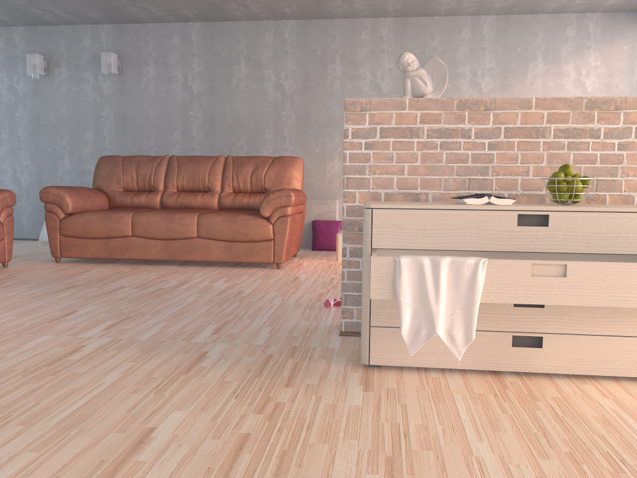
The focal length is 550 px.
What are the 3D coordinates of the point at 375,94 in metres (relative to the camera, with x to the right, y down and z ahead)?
(0.61, -1.56, 5.96)

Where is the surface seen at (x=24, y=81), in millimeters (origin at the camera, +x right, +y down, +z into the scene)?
(-3408, -1821, 6396)

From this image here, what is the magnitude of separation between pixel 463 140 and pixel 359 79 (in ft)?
12.6

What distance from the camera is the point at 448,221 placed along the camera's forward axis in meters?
1.96

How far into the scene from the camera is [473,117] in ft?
7.73

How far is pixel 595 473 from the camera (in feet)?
4.30

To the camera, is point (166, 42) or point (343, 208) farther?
point (166, 42)

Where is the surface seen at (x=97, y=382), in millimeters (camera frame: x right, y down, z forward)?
(-752, 489, 1881)

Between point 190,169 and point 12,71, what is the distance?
292cm

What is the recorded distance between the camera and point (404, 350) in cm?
202

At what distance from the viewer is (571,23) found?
5665mm

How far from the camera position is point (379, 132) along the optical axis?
2.40 meters

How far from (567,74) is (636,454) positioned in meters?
5.17

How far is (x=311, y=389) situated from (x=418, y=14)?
4.94 meters

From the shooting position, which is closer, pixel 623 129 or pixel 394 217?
pixel 394 217

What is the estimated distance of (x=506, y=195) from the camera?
7.77ft

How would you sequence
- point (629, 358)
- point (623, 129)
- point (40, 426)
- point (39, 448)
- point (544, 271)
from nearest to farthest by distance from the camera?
point (39, 448)
point (40, 426)
point (544, 271)
point (629, 358)
point (623, 129)

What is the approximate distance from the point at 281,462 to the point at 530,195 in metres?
1.60

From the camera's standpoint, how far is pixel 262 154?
6155 millimetres

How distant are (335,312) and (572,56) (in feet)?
14.3

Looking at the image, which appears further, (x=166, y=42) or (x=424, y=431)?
(x=166, y=42)

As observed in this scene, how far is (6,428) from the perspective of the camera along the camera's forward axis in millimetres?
1520

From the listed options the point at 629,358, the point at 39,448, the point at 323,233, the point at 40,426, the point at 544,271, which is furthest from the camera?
the point at 323,233
